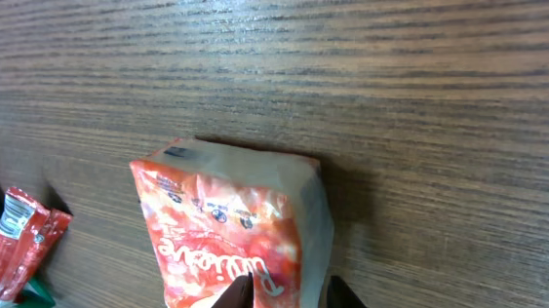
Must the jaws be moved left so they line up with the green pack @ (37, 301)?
yes
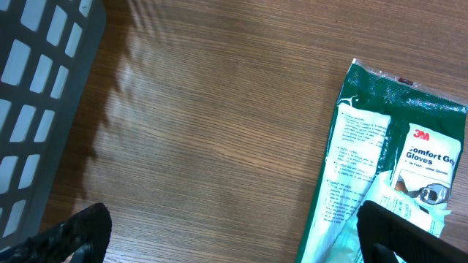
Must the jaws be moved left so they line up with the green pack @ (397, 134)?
no
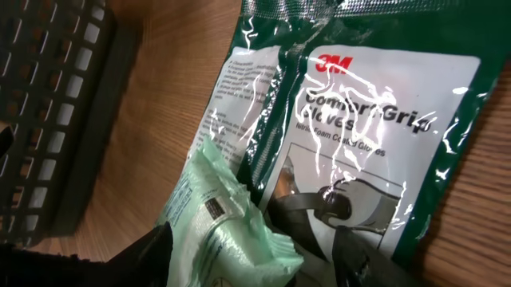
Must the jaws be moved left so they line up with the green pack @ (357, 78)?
no
